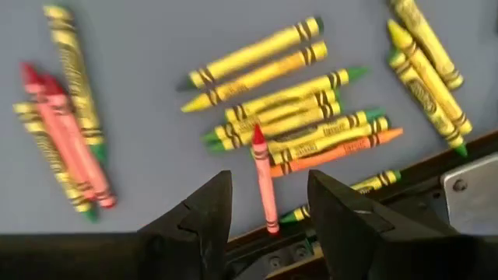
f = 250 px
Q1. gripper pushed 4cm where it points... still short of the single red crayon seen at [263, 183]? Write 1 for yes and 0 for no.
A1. 1

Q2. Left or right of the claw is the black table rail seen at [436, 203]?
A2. I'm going with right.

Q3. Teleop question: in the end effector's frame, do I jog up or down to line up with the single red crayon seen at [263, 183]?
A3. It's down.

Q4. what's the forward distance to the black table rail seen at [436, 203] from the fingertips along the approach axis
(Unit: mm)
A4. Around 40mm to go.

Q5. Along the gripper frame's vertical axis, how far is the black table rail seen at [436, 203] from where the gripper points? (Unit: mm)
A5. Go 38mm down.

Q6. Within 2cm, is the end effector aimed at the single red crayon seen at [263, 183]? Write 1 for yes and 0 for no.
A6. 0

